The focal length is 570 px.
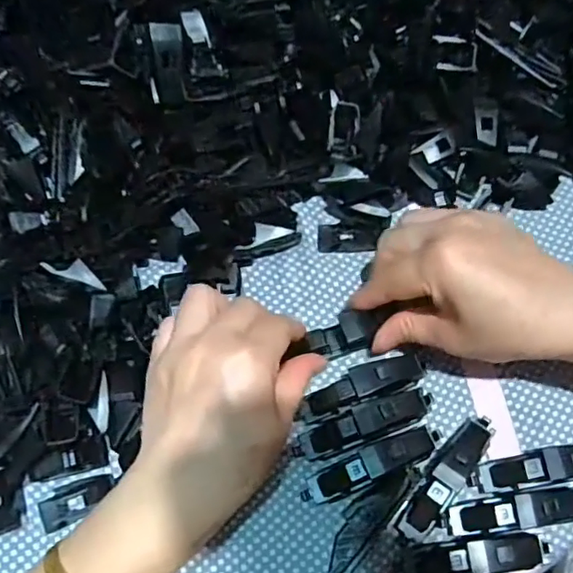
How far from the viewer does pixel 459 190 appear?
0.370 m

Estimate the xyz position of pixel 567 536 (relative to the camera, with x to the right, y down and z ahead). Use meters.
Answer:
(0.154, 0.136, 0.273)

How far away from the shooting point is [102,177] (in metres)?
0.368

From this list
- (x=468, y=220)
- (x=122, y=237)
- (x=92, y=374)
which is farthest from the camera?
(x=122, y=237)

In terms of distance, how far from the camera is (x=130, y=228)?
14.37 inches

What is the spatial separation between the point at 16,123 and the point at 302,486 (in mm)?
276

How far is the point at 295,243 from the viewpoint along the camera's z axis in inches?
14.55

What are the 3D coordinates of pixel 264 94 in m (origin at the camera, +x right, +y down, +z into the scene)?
(-0.008, -0.108, 0.356)

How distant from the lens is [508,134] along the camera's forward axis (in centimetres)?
36.9

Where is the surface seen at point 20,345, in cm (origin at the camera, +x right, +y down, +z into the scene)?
(-14.5, 3.7, 34.6)

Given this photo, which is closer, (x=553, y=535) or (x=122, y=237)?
(x=553, y=535)

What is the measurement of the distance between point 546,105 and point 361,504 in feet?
0.914

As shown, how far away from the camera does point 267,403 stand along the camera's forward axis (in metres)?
0.269

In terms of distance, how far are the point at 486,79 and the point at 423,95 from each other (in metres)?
0.043

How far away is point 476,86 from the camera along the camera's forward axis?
14.77 inches

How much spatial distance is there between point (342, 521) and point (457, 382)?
0.104 m

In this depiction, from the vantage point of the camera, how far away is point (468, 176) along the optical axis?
1.210 feet

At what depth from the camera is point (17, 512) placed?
12.71 inches

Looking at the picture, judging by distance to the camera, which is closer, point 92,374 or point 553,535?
point 553,535

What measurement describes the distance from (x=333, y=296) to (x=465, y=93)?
159 millimetres

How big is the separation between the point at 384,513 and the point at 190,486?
10.8cm

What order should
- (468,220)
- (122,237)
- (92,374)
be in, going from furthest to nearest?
(122,237), (92,374), (468,220)
